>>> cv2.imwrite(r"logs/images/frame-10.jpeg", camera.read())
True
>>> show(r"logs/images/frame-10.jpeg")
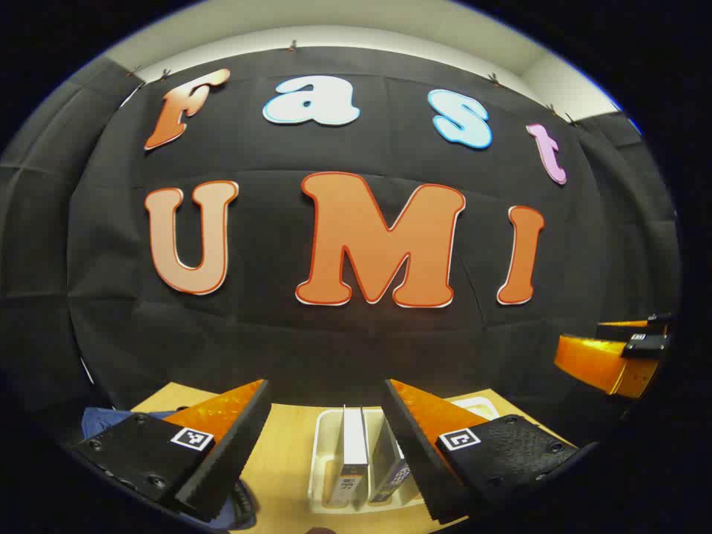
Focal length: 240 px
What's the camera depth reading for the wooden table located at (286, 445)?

roughly 0.412 metres

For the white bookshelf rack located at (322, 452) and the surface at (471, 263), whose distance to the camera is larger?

the surface at (471, 263)

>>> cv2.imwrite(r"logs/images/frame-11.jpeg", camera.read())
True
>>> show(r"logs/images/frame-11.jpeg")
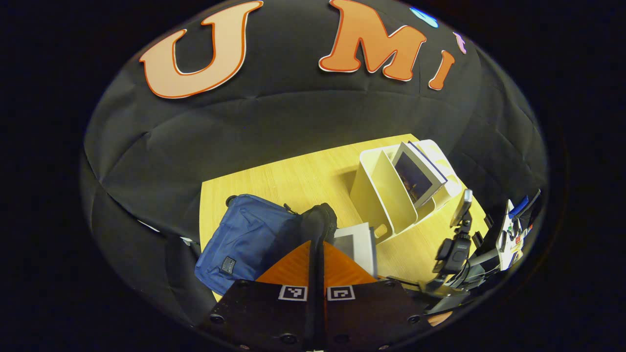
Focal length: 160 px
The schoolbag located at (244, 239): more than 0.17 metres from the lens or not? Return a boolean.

true

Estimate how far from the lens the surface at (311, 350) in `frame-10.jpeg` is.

roughly 0.548 metres

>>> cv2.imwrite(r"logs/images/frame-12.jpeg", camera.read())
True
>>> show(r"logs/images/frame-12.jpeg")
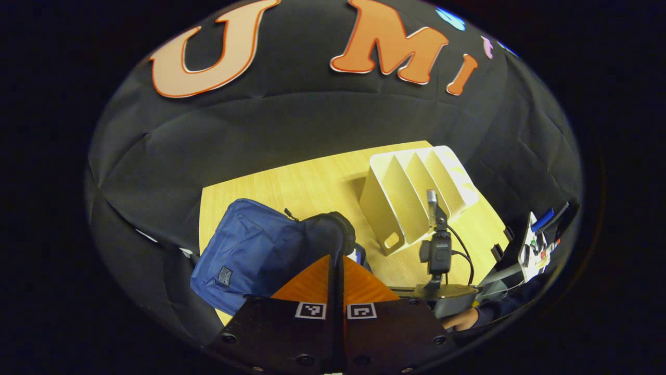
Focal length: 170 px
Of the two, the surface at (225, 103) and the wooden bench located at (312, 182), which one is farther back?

the wooden bench located at (312, 182)

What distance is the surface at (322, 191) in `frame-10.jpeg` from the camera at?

roughly 0.484 metres

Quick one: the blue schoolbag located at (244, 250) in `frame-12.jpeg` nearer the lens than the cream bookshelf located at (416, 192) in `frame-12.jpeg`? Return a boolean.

true

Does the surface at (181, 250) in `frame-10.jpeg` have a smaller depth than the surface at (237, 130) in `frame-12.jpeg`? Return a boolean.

false

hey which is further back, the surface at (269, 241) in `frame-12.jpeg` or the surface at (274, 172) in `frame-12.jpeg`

the surface at (274, 172) in `frame-12.jpeg`

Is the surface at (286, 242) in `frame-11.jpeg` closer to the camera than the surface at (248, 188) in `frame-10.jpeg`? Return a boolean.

true

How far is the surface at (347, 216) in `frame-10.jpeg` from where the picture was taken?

roughly 0.494 metres

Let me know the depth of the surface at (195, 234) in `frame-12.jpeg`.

roughly 0.568 metres

